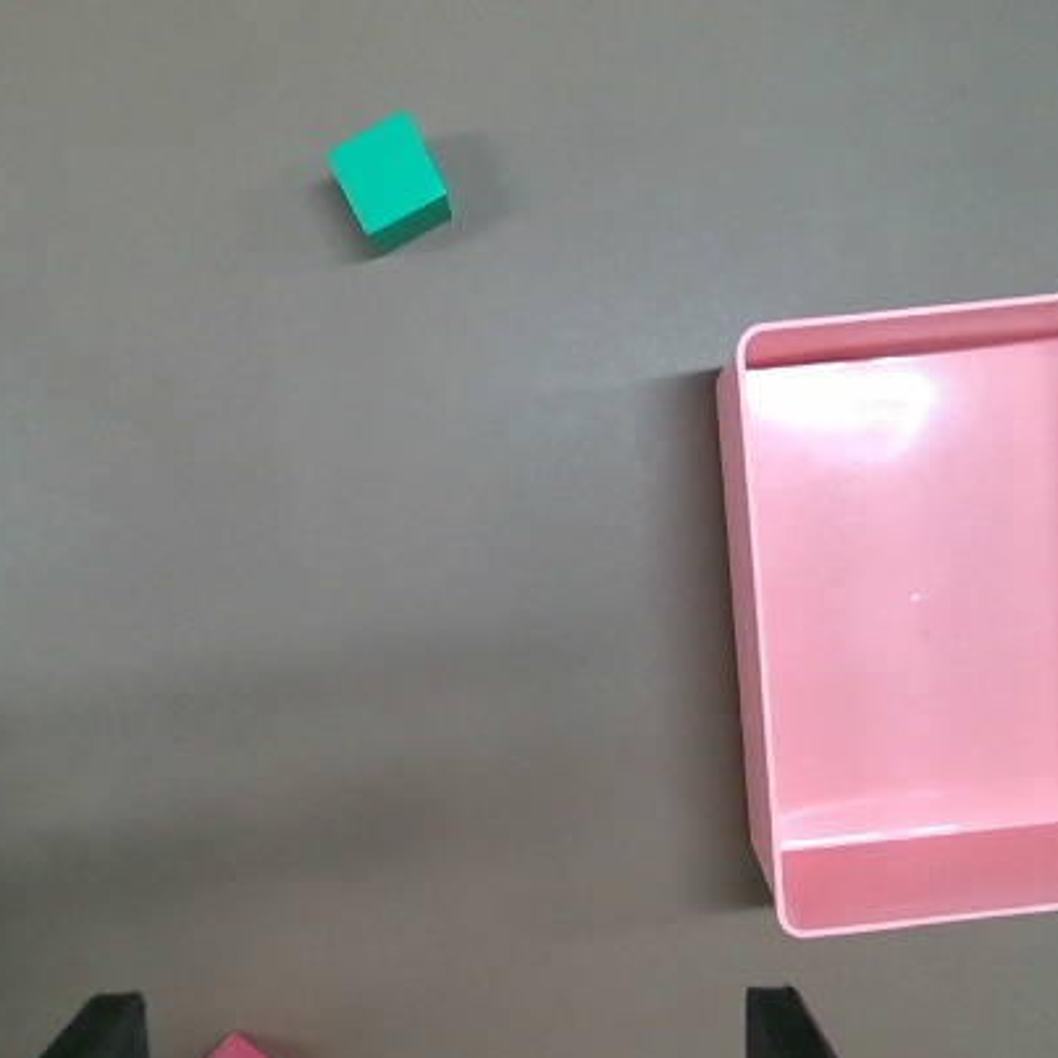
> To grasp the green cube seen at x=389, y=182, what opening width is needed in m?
0.048 metres
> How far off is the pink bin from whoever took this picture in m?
0.606 metres
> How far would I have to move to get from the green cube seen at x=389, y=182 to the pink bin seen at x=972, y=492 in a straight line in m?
0.380 metres
